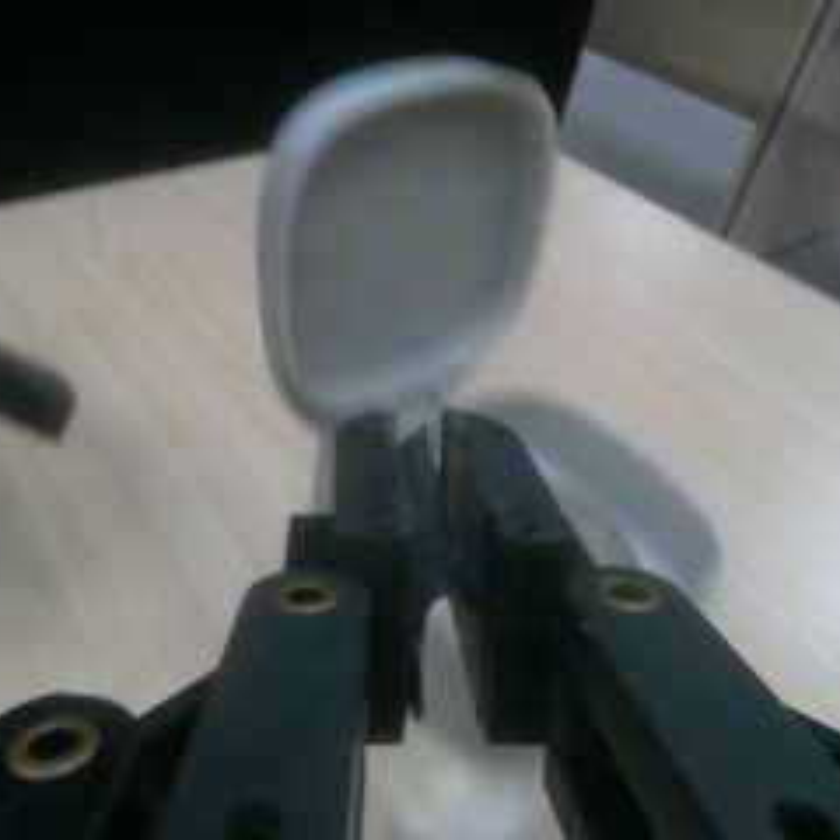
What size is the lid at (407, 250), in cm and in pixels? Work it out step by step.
Actual size ~ 7.8 cm
Edges: (407, 61), (407, 404)
Apparent size = 404 - 61 = 343 px
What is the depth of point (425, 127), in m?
0.150
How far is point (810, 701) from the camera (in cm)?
25.2
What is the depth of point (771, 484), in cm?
32.7
